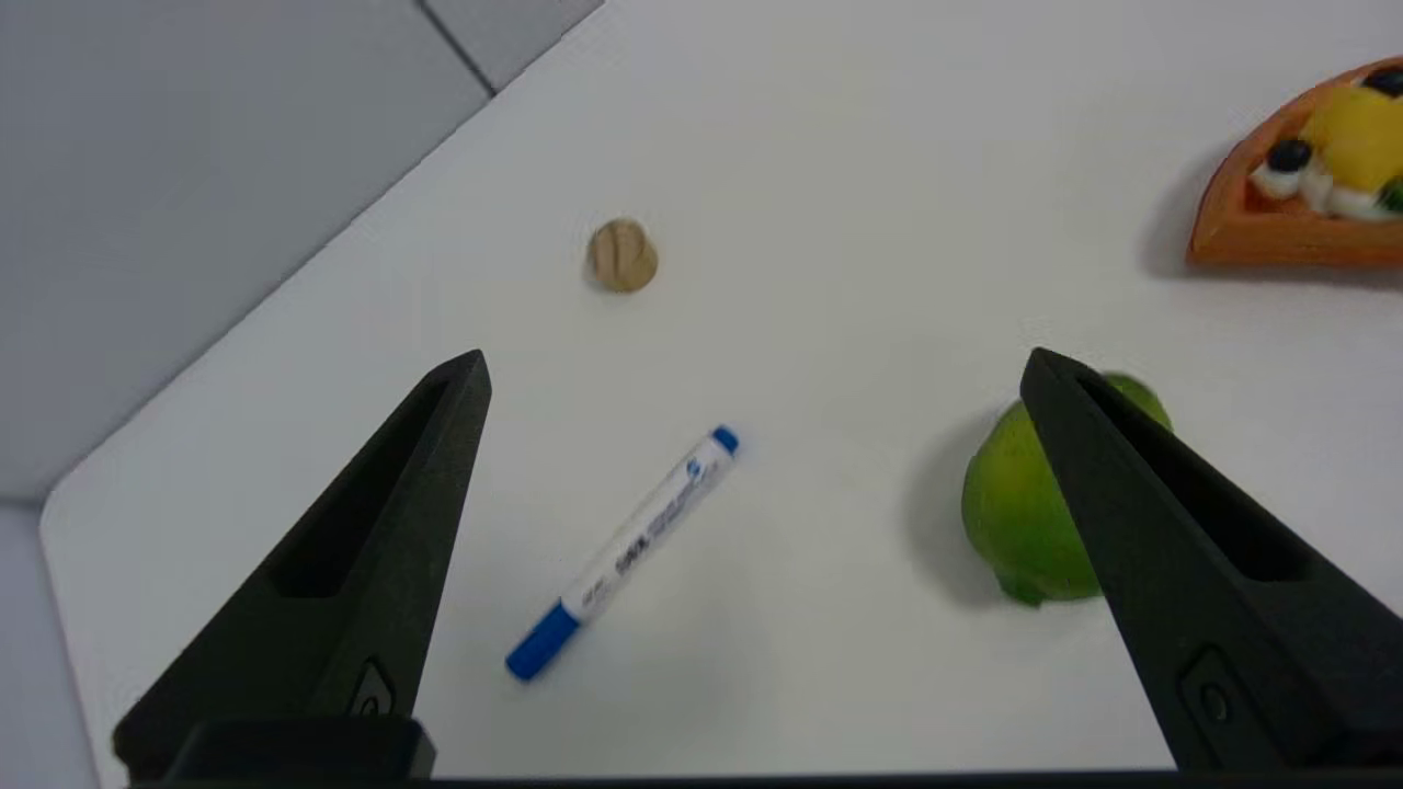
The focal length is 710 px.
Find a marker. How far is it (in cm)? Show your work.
Position in the image: (624, 549)
Endpoints: (515, 677), (734, 432)
Size in the image = √((734 − 515)² + (677 − 432)²) = 329 px
Real size ≈ 14.5 cm
Depth = focal length × real size / size in the image = 710 × 14.5 / 329 = 31.3 cm
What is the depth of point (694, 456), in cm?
31.5
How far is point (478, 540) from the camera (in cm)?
35.2
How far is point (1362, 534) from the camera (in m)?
0.251
